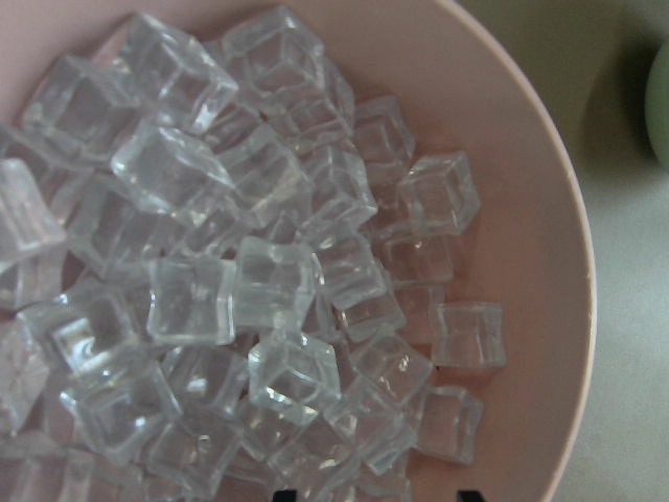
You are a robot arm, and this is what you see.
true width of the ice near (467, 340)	2.6 centimetres
